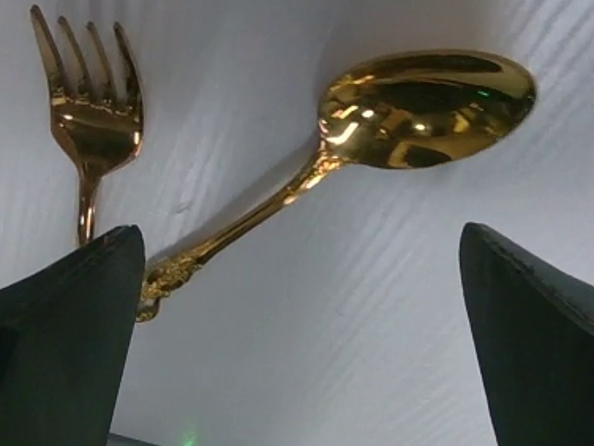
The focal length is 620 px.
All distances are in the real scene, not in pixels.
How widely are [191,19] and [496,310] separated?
87 mm

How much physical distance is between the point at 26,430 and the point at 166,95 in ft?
0.271

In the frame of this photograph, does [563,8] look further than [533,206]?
No

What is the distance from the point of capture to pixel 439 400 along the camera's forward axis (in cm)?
23.8

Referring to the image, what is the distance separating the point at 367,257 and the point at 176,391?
0.376ft

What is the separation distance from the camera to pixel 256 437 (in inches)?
10.88

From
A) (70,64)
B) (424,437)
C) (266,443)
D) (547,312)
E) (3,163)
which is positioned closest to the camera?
(547,312)

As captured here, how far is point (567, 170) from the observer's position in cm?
15.1

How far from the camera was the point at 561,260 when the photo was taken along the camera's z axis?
17.4 centimetres

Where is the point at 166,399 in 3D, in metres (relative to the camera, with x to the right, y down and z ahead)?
(-0.053, 0.072, 0.260)

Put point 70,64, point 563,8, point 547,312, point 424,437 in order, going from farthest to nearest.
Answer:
point 424,437
point 70,64
point 563,8
point 547,312

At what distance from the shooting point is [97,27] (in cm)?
13.4

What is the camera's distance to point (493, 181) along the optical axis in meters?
0.156

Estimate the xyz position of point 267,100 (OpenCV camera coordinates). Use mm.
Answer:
(-7, -29, 144)

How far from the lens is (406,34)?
0.420 ft

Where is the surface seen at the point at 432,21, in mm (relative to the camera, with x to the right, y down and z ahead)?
(28, -42, 125)

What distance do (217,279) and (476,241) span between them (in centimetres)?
9.0

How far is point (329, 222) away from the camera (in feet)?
0.568

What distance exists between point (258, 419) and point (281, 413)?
1.3 cm

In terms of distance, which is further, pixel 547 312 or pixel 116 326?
pixel 116 326

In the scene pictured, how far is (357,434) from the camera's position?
0.264 metres

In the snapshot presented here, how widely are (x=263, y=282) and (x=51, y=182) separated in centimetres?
7.0

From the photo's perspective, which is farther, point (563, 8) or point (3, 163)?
point (3, 163)
